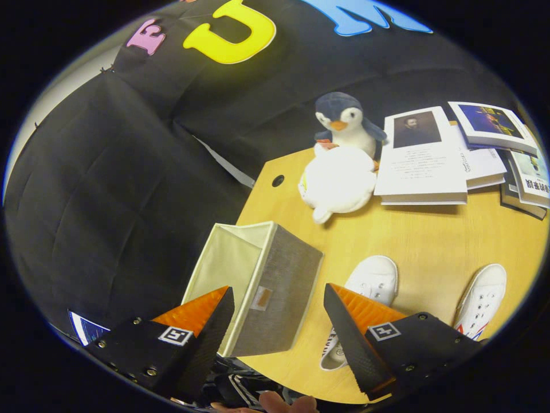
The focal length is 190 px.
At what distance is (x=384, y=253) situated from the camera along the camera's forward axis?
0.274 metres

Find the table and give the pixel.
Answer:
(421, 235)

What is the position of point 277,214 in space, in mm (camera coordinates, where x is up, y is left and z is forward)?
(-26, -6, 553)

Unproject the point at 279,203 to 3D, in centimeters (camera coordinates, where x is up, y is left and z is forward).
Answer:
(0.9, -1.5, 57.6)

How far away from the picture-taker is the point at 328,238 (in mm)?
379

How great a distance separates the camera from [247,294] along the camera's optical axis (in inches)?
8.30

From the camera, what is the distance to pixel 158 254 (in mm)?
810

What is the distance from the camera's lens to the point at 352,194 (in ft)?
1.032

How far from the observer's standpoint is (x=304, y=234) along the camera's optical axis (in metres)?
0.434

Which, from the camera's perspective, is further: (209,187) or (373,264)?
(209,187)

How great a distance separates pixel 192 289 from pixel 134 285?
28.90 inches

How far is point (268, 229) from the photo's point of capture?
0.902ft

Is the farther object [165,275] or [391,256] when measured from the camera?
[165,275]

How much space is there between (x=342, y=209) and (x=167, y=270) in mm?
923

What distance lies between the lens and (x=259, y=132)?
0.709 m

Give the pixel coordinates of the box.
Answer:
(263,281)

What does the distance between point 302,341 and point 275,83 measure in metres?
0.764

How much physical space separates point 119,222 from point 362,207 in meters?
1.032

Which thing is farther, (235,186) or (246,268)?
(235,186)
